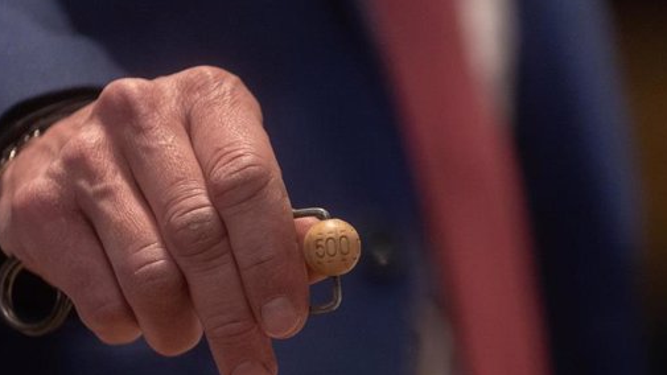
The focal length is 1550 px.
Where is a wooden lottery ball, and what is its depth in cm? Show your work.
Position in the image: (332, 247)
Opposite edges: (307, 260), (358, 234)
Span in pixels = √((358 - 307)² + (260 - 234)²) = 57 px
Actual span ≈ 1.9 cm
Depth = focal length · actual span / span in pixels = 1550 · 1.9 / 57 = 51.7 cm
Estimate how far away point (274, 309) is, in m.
0.52
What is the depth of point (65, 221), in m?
0.54
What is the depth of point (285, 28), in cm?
72.5
